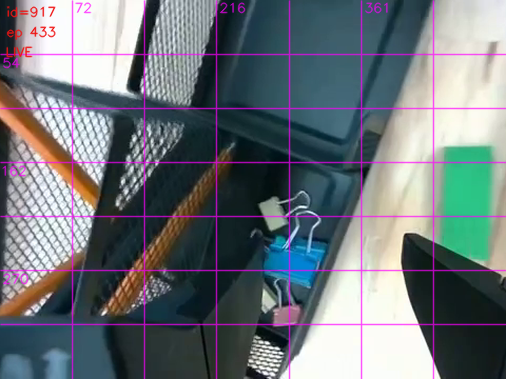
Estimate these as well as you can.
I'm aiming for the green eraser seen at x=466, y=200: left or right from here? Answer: Right
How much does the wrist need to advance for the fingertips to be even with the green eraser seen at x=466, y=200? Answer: 4.0 cm
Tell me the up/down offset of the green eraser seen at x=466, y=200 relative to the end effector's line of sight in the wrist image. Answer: Up 0.2 cm
